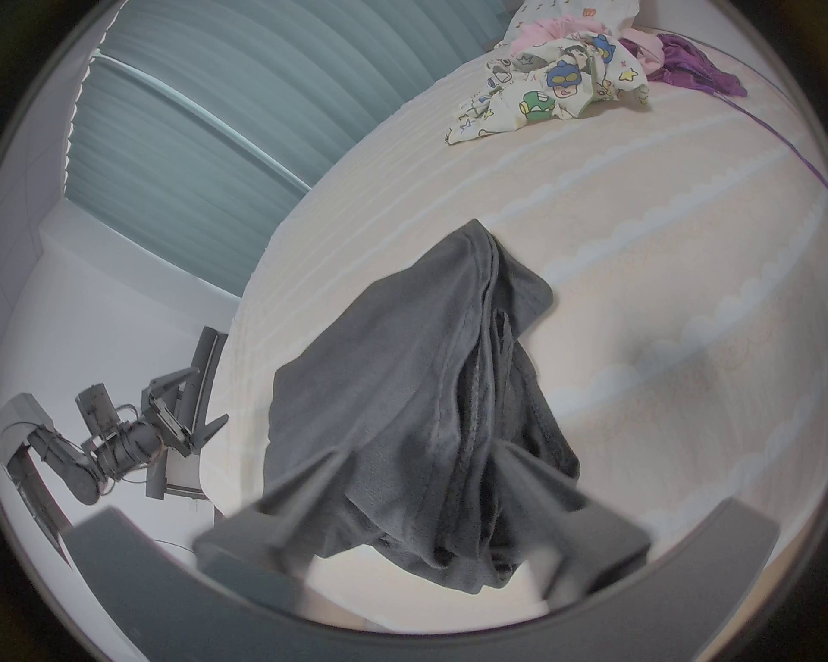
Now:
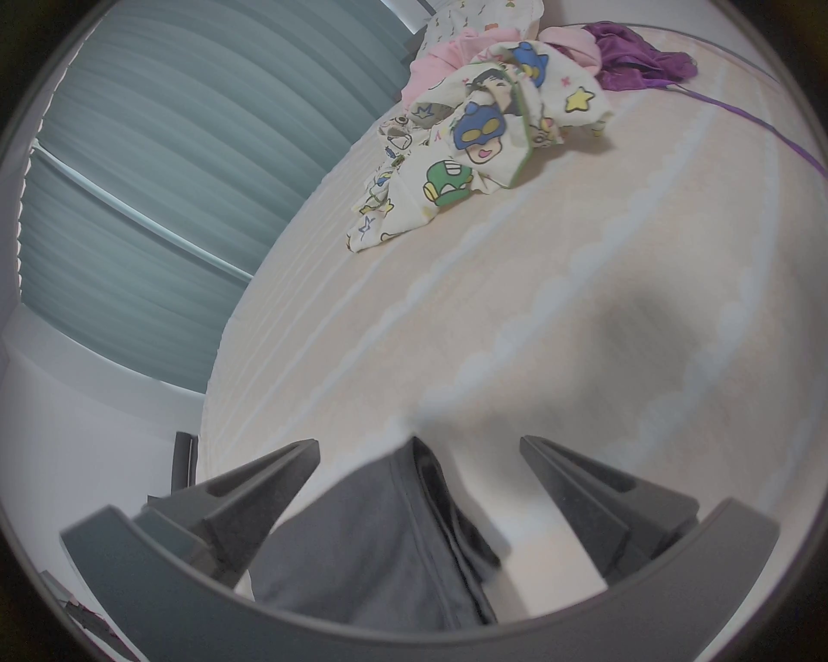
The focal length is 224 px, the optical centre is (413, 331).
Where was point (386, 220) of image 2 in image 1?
[485, 122]
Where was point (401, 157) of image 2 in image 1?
[500, 87]
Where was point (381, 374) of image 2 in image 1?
[472, 199]
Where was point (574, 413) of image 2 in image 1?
[602, 205]
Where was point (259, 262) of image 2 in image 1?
[322, 173]
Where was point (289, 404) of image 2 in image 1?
[370, 241]
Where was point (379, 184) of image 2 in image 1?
[481, 101]
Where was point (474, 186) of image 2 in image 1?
[554, 112]
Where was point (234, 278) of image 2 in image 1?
[293, 187]
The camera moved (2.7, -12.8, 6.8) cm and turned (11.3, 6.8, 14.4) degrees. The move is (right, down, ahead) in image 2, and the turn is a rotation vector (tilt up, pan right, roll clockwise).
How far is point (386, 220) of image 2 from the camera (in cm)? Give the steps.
Same point in image 1: (485, 122)
Lens distortion: too large to triangulate
Estimated depth ≈ 20.8 cm
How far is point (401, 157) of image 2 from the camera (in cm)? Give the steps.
Same point in image 1: (500, 87)
Lens distortion: too large to triangulate
Estimated depth ≈ 23.9 cm
